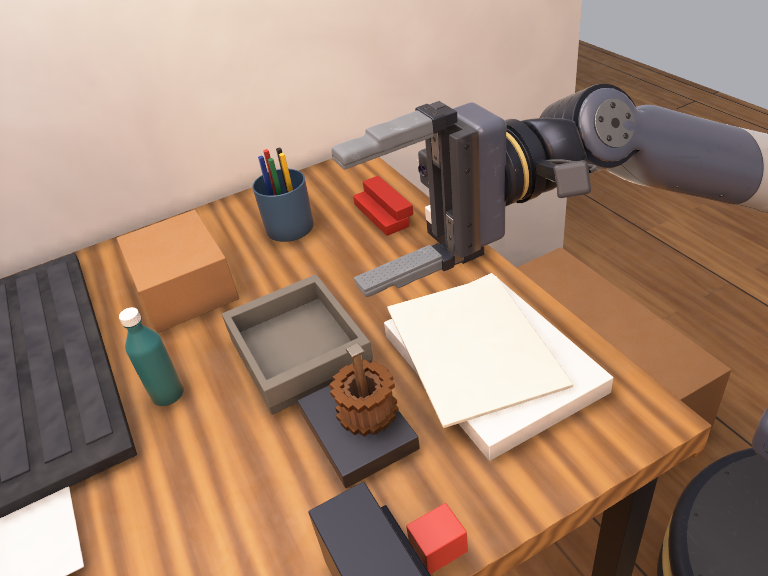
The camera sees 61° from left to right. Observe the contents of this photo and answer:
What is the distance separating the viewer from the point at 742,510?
1.316 metres

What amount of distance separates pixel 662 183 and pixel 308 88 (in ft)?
3.479

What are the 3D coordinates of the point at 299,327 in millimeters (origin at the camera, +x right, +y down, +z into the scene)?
(-145, 68, 1128)

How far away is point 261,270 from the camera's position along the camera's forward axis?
1302mm

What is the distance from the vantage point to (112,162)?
1.369 meters

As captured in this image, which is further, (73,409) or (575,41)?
(575,41)

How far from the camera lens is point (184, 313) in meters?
1.197

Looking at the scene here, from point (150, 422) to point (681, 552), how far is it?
1018 mm

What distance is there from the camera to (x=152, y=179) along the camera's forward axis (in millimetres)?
1430

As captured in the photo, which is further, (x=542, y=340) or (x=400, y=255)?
(x=400, y=255)

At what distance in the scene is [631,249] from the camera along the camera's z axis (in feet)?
7.817

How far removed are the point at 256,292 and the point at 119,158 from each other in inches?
17.14

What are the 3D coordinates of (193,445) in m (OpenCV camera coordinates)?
(-0.287, 0.237, 0.986)

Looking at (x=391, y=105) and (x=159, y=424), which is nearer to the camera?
(x=159, y=424)

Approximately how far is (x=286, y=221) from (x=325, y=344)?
348 mm

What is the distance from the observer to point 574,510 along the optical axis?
2.745 feet

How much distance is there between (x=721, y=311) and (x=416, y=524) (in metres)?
1.712

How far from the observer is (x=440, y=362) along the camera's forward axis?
100.0cm

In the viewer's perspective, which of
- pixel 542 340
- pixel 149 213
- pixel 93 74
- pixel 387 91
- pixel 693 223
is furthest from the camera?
pixel 693 223

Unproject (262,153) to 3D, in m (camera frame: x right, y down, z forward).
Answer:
(-0.283, -0.313, 1.524)

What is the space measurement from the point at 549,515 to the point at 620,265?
1656mm

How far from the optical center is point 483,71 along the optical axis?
170.5 centimetres

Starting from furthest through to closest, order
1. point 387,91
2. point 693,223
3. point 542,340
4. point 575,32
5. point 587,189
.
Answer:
point 693,223 > point 575,32 > point 387,91 > point 542,340 > point 587,189
